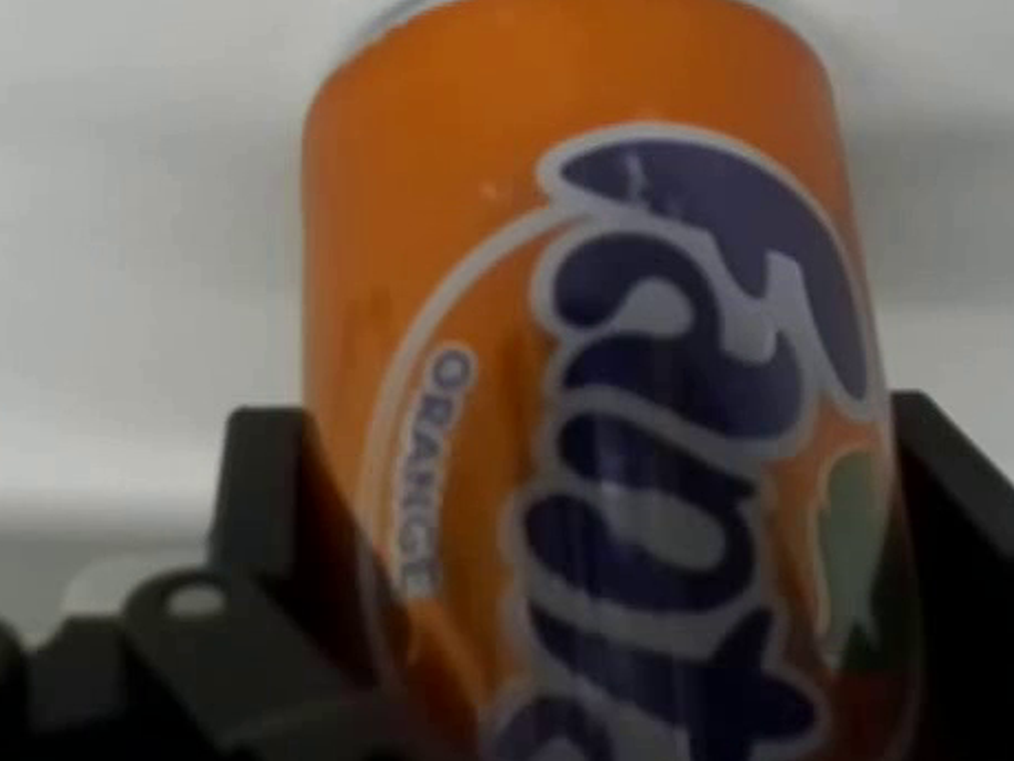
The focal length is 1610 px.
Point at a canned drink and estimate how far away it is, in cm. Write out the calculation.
Position in the image: (594, 369)
Endpoints: (313, 446), (881, 372)
Size in the image = sqrt((881 - 313)^2 + (446 - 372)^2) = 573 px
True size: about 5.1 cm
Depth = focal length * true size / size in the image = 1610 * 5.1 / 573 = 14.3 cm
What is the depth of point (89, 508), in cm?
30.6
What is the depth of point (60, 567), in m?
0.34
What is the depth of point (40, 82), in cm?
18.2
